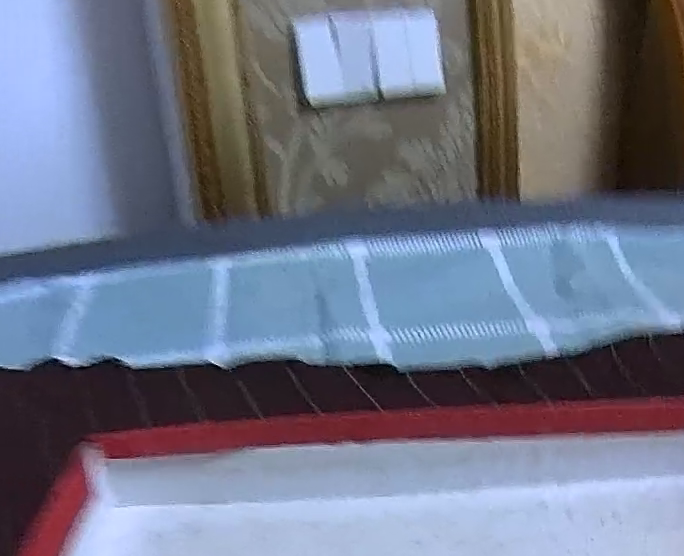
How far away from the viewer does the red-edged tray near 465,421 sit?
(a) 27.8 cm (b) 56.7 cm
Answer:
a
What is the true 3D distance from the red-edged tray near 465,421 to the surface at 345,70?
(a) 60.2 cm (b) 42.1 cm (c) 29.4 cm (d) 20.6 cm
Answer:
a
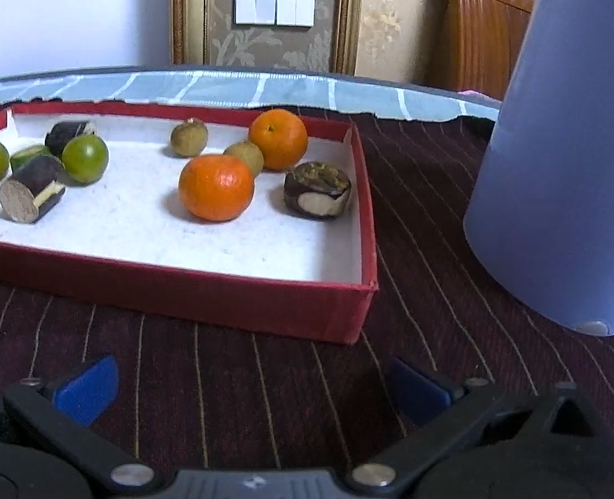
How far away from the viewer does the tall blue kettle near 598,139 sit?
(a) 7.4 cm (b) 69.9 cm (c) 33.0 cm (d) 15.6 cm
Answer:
d
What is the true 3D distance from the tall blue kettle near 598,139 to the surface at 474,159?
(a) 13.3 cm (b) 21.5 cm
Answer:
b
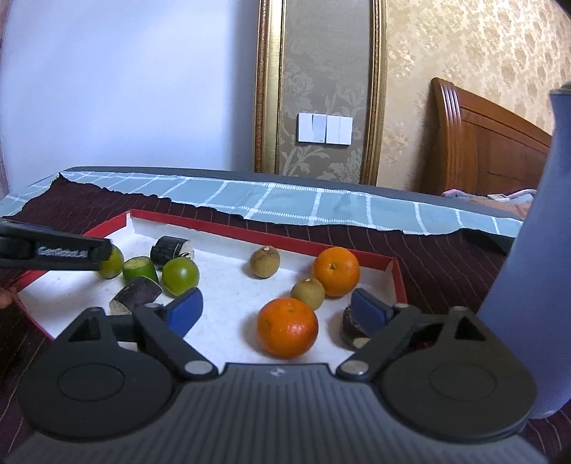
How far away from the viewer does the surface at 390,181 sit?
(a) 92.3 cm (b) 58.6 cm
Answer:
a
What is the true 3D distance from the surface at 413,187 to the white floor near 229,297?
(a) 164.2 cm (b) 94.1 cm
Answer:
b
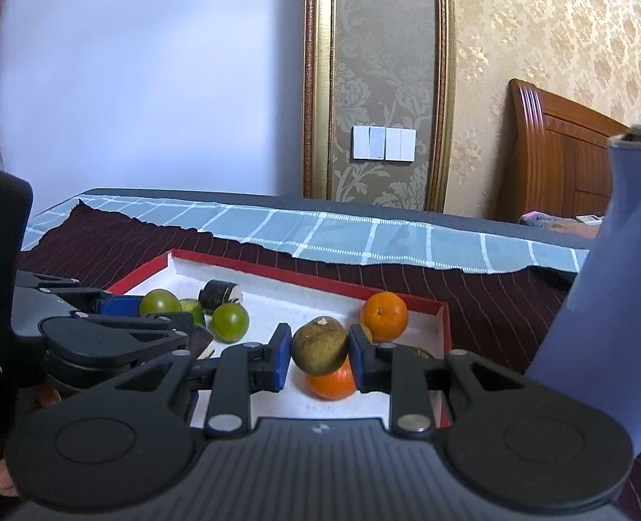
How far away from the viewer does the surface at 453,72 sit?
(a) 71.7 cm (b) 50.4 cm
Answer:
a
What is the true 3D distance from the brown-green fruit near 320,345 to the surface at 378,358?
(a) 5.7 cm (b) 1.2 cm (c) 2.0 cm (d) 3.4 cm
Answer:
d
